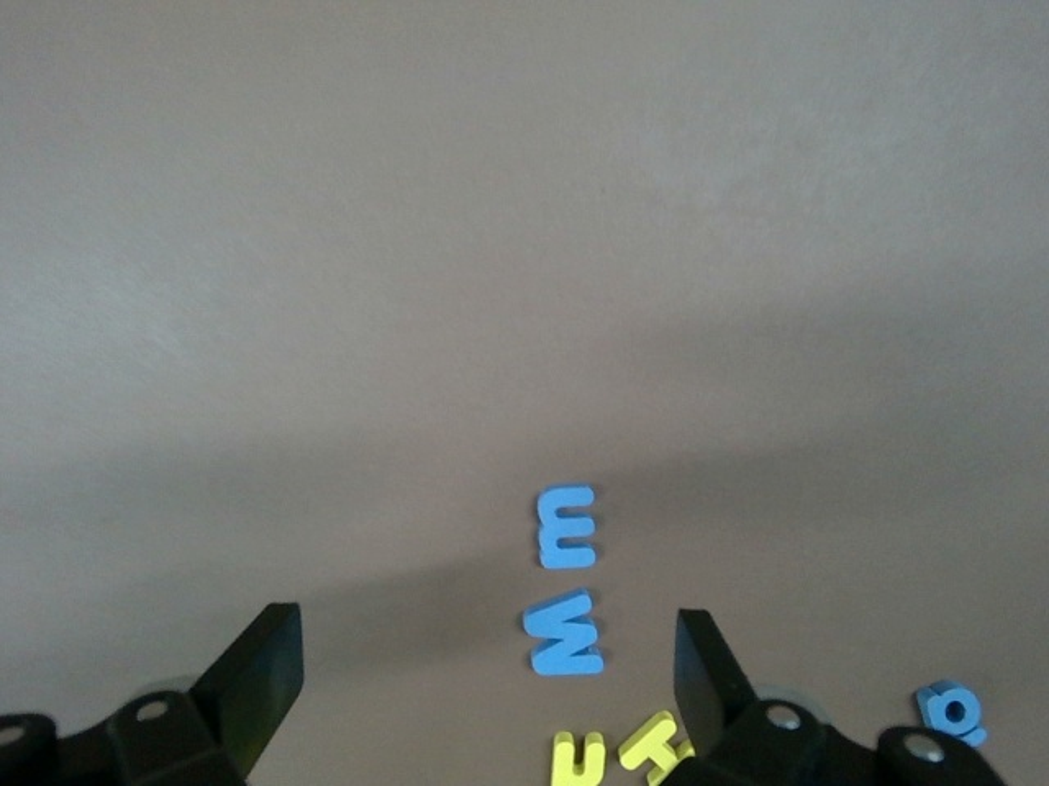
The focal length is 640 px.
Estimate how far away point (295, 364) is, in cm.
26.9
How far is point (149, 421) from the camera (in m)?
0.271
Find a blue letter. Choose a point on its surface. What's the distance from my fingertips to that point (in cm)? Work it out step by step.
Where the fingertips would meet: pixel (489, 640), depth: about 16.4 cm
Blue letter: pixel (559, 621), depth: about 28.4 cm
Forward = object depth - fingertip depth = 28.4 - 16.4 = 12.0 cm
Right of the fingertips: about 2.4 cm
Down from the fingertips: about 3.7 cm
Distance = sqrt(forward^2 + right^2 + down^2) = sqrt(12.0^2 + 2.4^2 + 3.7^2) = 12.8 cm
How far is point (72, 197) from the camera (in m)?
0.257
